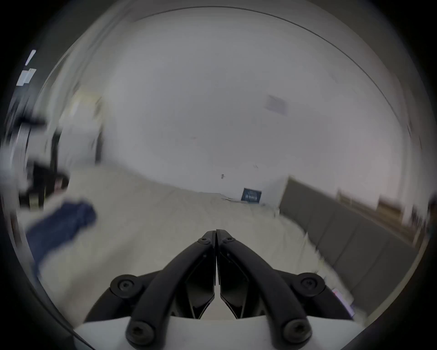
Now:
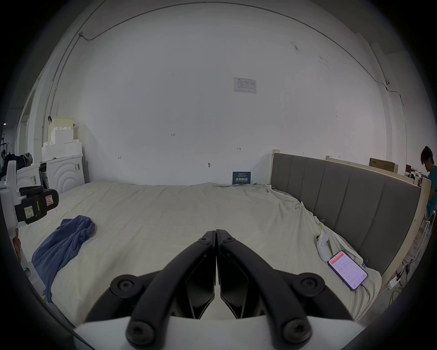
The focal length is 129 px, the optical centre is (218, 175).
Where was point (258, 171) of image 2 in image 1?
[269, 192]
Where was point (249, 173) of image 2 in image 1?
[260, 193]
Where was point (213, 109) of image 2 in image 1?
[238, 121]
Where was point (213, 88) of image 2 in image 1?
[241, 100]
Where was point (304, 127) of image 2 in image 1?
[323, 157]
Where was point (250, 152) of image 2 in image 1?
[265, 172]
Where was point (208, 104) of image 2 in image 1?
[233, 116]
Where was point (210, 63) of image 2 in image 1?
[243, 74]
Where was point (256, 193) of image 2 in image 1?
[263, 215]
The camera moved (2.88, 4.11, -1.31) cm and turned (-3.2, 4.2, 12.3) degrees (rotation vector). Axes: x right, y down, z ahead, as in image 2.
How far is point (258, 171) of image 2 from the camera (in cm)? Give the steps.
Match in image 1: (269, 192)
Lens distortion: small
With the camera's turn undone = (269, 192) rotated by (3.2, -4.2, -12.3) degrees = (260, 175)
Shift in y = 175 - 171 = 4 px, too small to triangulate
Estimated depth ~ 122.7 cm
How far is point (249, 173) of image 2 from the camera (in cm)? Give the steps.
Match in image 1: (260, 193)
Lens distortion: small
With the camera's turn undone = (260, 193) rotated by (3.2, -4.2, -12.3) degrees = (252, 177)
Shift in y = 177 - 173 = 4 px, too small to triangulate
Estimated depth ~ 122.8 cm
